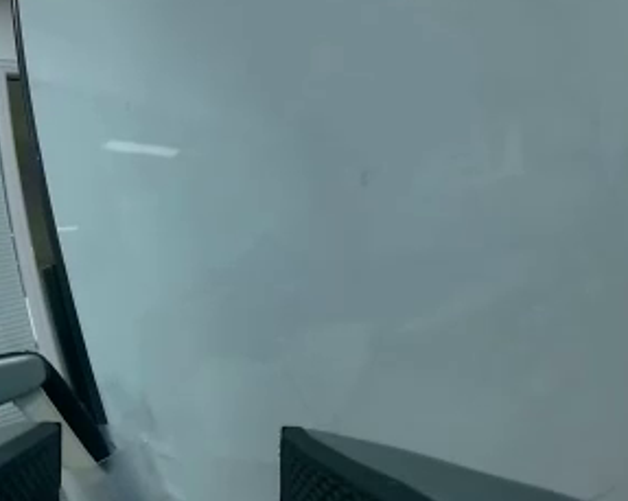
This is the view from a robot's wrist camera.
### Pixel (176, 370) is how far from the camera, in m?
0.193

### If I drew a straight line from pixel (423, 366) to pixel (108, 309), how long would it be, in m?
0.223

### In the actual world, pixel (176, 370) is how far from pixel (134, 475), in m?
0.104

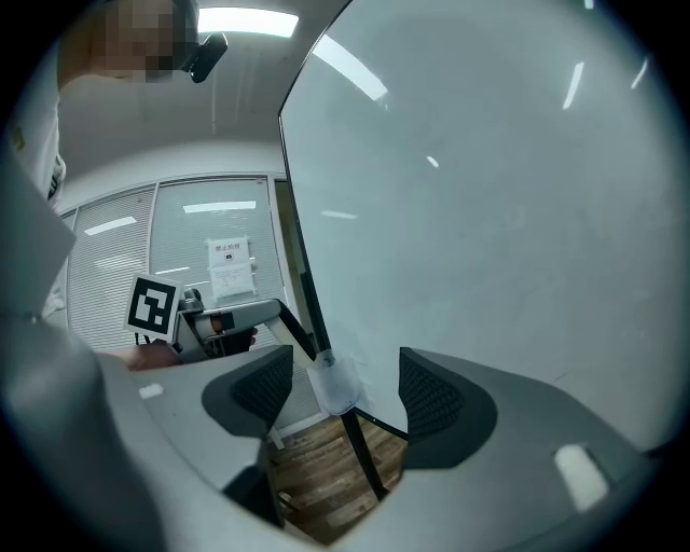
### The box at (334, 387) is how far from the camera, in m?
0.233

### If I drew a straight line from the box at (334, 387) to pixel (233, 159), how long would it be, in m?
2.009

### In the actual world, pixel (401, 331) is how far from pixel (209, 270), in m?
1.382

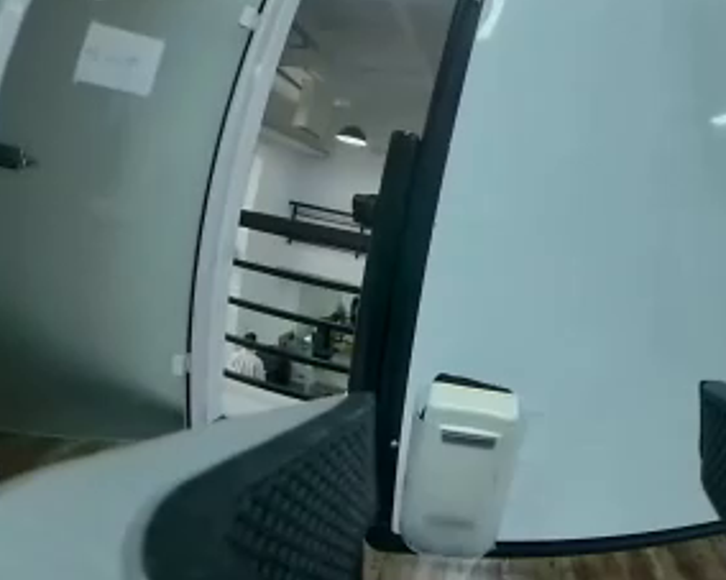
### Pixel (448, 450) is how far from the camera, in m?
0.218

### If I drew a straight line from the box at (453, 463) to pixel (507, 318), how long would it be, in m?
0.106

### In the actual world, pixel (433, 341) is how far from pixel (262, 364), in m?
2.154

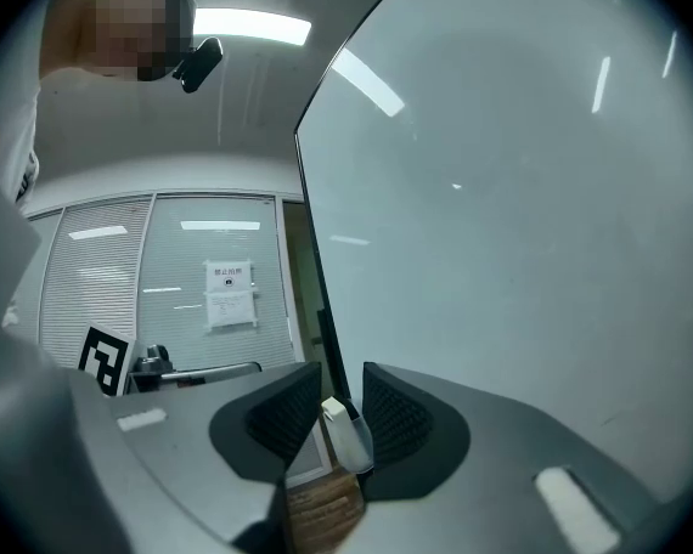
### The box at (347, 436) is how far from the camera, in m?
0.208

### If I drew a straight line from the box at (347, 436) to pixel (341, 190), how long would it be, in m?
0.383

### In the actual world, pixel (407, 174) is how far from pixel (472, 156), in m?
0.075

